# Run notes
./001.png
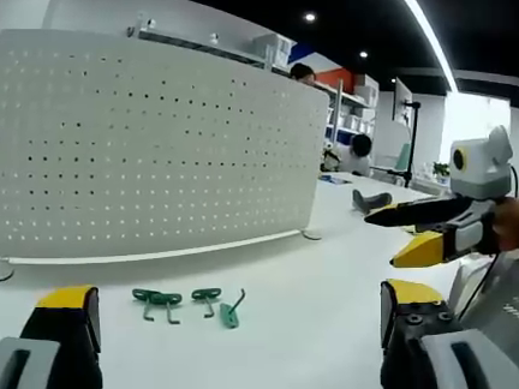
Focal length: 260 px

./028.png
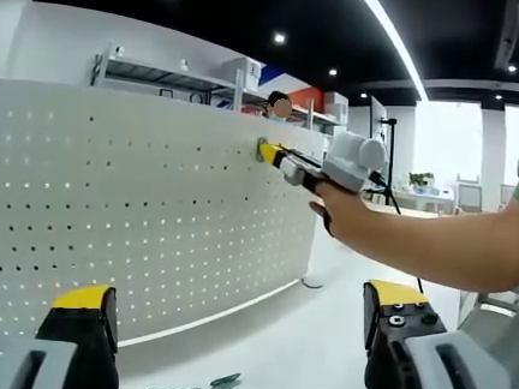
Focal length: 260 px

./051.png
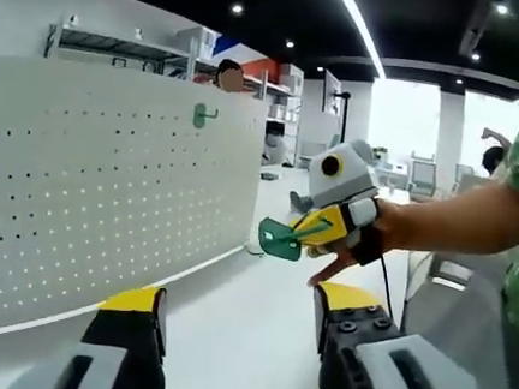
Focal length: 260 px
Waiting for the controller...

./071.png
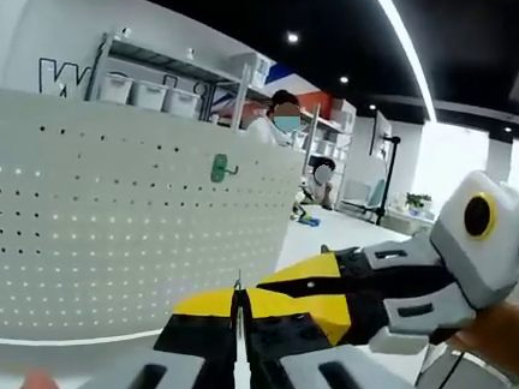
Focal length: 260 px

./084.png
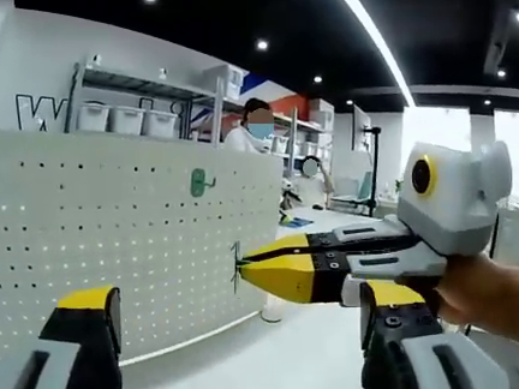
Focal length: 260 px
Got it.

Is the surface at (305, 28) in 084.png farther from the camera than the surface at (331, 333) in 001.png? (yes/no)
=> yes
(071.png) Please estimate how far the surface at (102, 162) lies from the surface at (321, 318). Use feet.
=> 0.9 ft
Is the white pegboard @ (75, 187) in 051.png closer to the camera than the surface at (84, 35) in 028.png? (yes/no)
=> yes
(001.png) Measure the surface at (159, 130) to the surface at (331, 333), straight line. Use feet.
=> 1.3 ft
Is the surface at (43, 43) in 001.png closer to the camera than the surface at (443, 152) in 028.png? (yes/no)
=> yes
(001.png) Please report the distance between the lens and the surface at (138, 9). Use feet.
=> 6.6 ft
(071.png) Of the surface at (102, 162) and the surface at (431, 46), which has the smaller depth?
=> the surface at (102, 162)
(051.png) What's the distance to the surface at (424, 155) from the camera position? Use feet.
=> 15.4 ft
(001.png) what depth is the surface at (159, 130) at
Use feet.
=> 1.2 ft
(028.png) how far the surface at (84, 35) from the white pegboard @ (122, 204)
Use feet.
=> 9.0 ft
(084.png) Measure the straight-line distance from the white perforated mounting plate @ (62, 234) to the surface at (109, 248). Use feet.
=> 0.2 ft
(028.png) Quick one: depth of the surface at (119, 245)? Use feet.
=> 0.9 ft
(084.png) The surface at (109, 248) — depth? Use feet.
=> 1.0 ft
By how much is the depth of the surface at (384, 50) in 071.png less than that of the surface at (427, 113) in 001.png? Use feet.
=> 5.8 ft
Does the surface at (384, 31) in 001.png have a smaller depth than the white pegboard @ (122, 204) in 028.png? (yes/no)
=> no
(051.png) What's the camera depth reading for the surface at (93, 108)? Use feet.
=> 0.9 ft
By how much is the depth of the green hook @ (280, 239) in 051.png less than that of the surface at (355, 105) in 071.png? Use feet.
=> 16.0 ft
